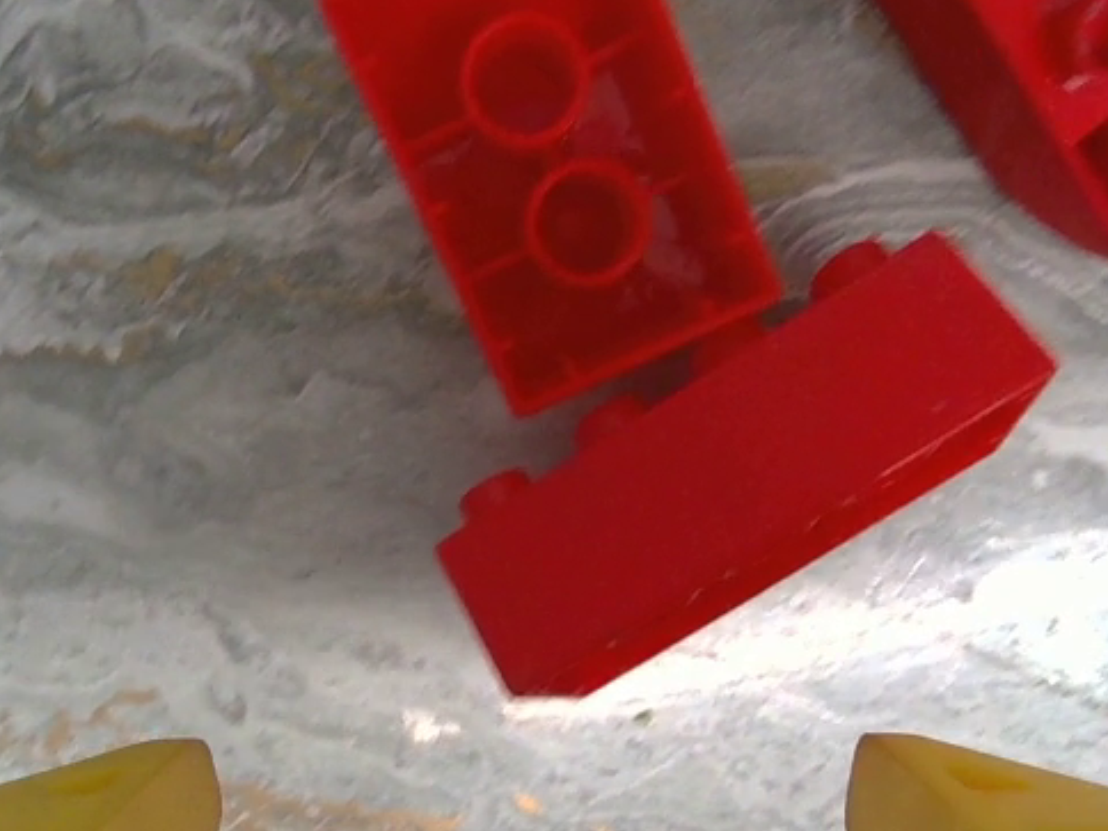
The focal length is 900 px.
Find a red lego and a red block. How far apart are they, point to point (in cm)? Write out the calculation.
Red lego: pixel (1067, 26), depth ≈ 9.2 cm
Red block: pixel (513, 51), depth ≈ 9.1 cm
Offset across the image ≈ 5.8 cm
Depth offset = 9.2 - 9.1 = 0.1 cm
Total distance = √(offset across the image² + depth offset²) = √(5.8² + 0.1²) = 5.8 cm
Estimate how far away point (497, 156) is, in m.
0.09
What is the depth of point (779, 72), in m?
0.11
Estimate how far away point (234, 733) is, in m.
0.13
